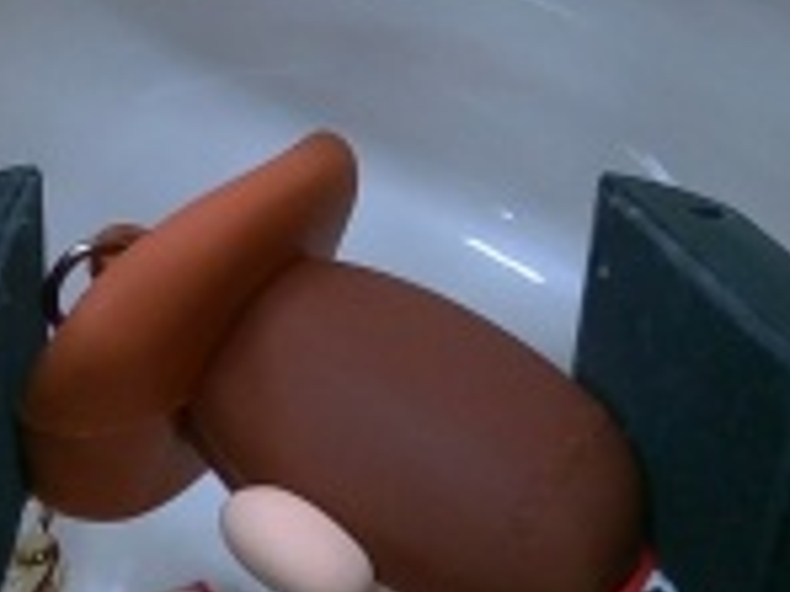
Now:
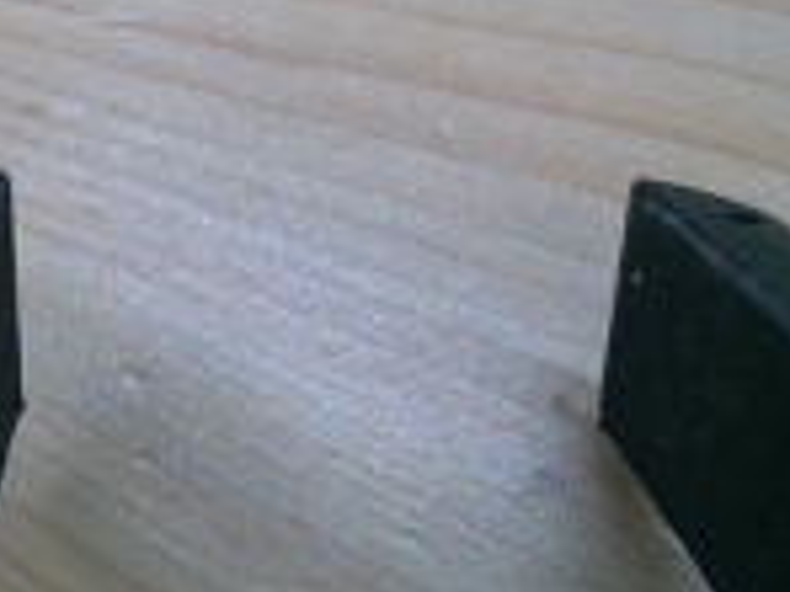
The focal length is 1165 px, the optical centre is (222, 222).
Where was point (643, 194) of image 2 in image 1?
on the gripper
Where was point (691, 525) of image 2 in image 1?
on the gripper
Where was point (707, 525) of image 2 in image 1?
on the gripper
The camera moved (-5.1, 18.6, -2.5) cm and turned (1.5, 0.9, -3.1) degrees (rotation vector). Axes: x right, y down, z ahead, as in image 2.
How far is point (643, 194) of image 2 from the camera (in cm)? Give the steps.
Match in image 1: it moves with the camera, so can't triangulate
Depth ≈ 9.1 cm
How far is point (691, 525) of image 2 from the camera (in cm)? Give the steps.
Match in image 1: it moves with the camera, so can't triangulate
Depth ≈ 8.9 cm
